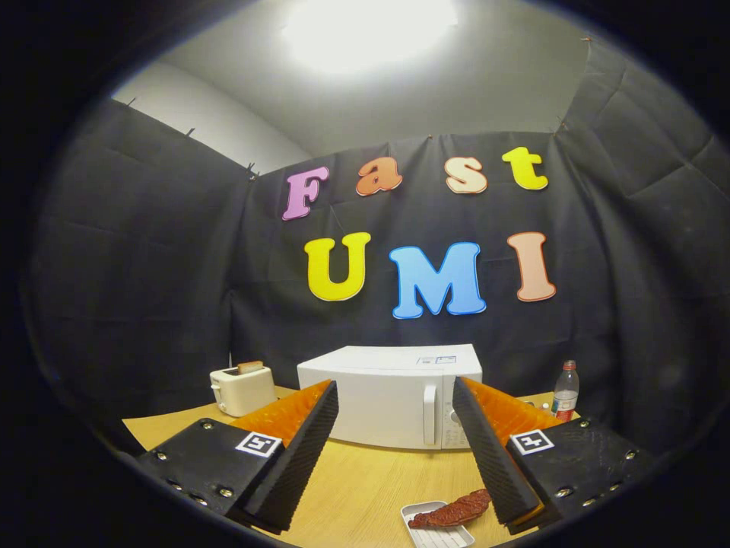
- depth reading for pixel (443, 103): 1.685 m
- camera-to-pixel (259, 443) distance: 0.065 m
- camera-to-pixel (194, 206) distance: 1.029 m
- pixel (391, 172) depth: 1.091 m
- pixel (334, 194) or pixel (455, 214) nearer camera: Pixel (455, 214)
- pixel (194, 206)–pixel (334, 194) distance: 0.756 m
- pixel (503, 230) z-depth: 0.850 m
